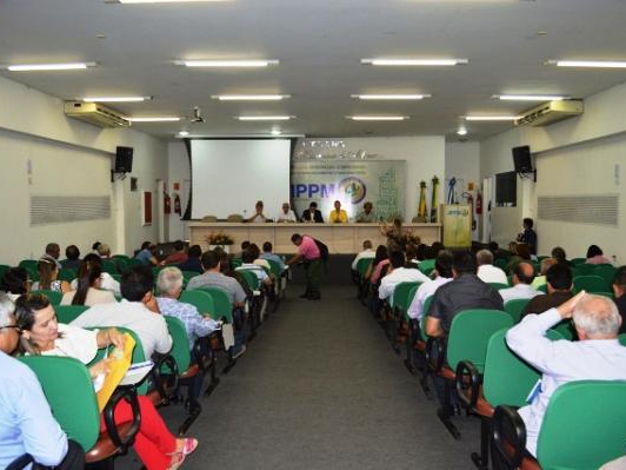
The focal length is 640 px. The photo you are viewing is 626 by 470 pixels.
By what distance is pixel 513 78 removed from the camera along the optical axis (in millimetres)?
10288

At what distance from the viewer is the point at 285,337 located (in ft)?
25.9

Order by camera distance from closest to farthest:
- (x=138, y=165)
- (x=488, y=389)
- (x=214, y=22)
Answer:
(x=488, y=389) < (x=214, y=22) < (x=138, y=165)

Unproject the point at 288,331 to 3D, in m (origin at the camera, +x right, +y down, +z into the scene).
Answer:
(-0.31, 1.25, 8.27)

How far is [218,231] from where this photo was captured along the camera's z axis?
592 inches

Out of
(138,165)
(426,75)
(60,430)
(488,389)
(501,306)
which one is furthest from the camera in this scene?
(138,165)

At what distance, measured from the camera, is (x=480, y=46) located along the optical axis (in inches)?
323

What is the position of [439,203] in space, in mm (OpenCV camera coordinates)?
(3633, -913, 18441)

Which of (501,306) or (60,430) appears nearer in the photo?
(60,430)

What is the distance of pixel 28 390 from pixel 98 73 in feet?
27.6

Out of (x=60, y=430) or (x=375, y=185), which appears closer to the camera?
(x=60, y=430)

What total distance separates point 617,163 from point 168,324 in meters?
9.79

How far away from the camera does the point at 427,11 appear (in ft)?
22.0

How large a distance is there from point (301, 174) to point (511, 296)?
45.9ft

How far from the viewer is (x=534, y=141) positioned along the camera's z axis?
15072 mm

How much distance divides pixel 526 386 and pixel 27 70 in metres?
8.70

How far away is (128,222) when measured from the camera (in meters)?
16.9

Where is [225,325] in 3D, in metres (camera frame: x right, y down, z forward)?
(-0.75, 0.78, 5.50)

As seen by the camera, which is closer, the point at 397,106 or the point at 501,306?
the point at 501,306

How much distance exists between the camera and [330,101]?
12558 millimetres

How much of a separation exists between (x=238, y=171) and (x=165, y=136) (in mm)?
2638

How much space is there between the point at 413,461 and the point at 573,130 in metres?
10.5

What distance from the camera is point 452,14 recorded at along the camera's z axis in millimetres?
6803
